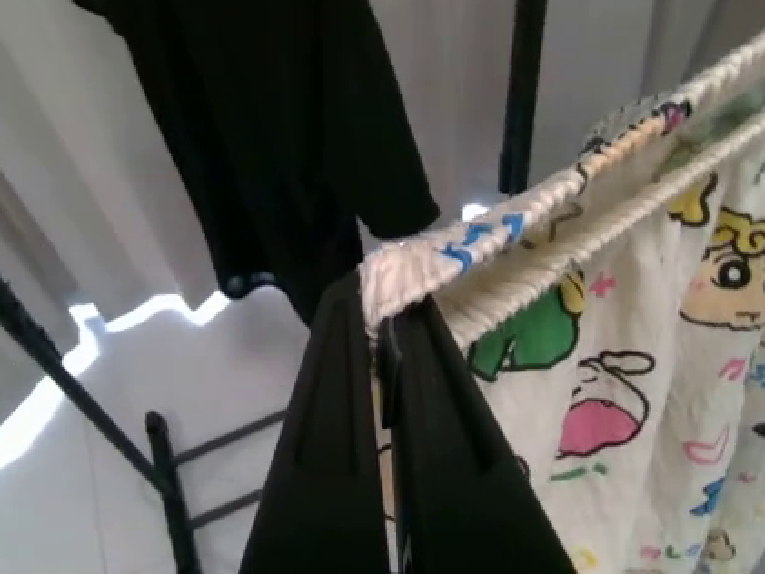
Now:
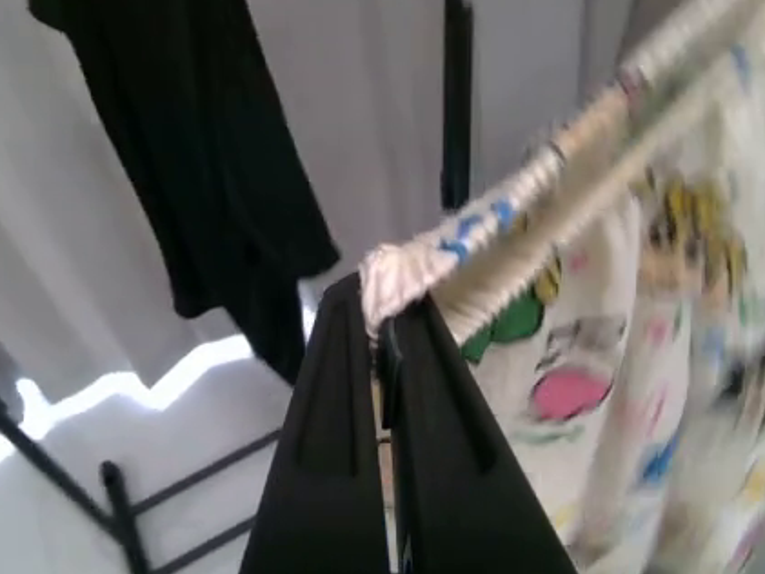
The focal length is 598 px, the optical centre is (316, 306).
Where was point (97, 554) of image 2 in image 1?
[140, 501]
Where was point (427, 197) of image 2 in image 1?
[485, 172]
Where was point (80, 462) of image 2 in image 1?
[128, 410]
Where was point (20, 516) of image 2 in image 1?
[71, 457]
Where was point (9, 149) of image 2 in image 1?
[74, 108]
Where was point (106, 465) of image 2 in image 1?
[150, 416]
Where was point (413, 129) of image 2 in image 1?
[475, 102]
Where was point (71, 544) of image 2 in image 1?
[116, 487]
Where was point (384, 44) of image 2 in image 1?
[452, 12]
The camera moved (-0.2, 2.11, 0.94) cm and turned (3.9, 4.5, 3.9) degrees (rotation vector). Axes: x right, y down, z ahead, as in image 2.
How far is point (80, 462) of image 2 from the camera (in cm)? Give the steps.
Same point in image 1: (128, 410)
Lens distortion: small
Corrected for the turn = (128, 410) rotated by (-3.9, -4.5, -3.9) degrees = (81, 471)
Disparity in y = 471 − 462 = 9 px, too small to triangulate
Depth by eye ≈ 120.2 cm
